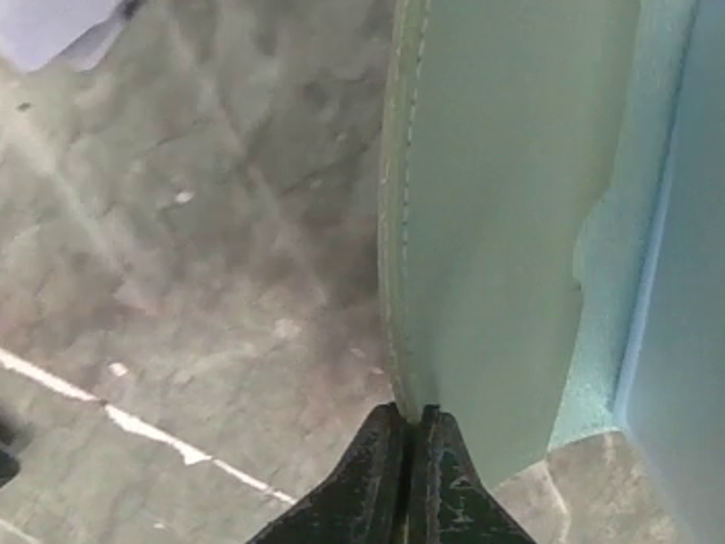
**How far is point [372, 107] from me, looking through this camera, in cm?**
Somewhere near 16.0cm.

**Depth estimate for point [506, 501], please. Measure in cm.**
Close to 20.9cm.

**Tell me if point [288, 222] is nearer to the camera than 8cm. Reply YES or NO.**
NO

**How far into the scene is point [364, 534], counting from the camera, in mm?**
Around 90mm.

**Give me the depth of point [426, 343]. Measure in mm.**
The depth is 145mm.

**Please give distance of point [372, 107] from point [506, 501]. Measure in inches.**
Somewhere around 4.0in.

